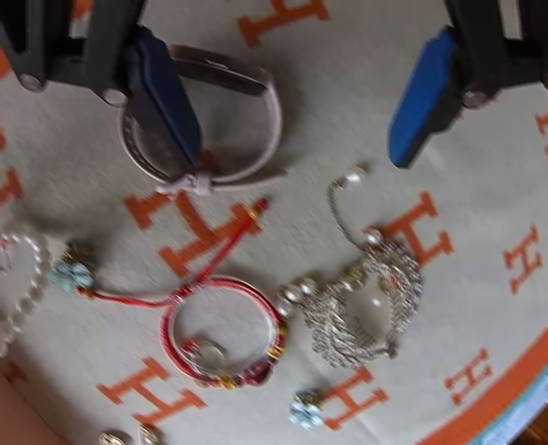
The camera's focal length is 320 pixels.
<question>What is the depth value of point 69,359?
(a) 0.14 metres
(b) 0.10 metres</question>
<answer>(a)</answer>
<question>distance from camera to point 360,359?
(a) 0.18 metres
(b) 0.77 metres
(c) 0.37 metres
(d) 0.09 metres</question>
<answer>(a)</answer>
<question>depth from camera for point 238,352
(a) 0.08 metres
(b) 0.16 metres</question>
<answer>(b)</answer>
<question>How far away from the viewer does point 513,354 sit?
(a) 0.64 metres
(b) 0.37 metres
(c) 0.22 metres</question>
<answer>(c)</answer>
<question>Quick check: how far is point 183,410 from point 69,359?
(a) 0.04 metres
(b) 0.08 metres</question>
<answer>(b)</answer>
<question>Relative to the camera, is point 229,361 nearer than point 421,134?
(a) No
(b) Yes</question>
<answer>(a)</answer>
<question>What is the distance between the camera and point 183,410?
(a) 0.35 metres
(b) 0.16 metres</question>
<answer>(b)</answer>
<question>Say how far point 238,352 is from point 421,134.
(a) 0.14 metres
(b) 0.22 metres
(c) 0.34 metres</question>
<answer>(a)</answer>
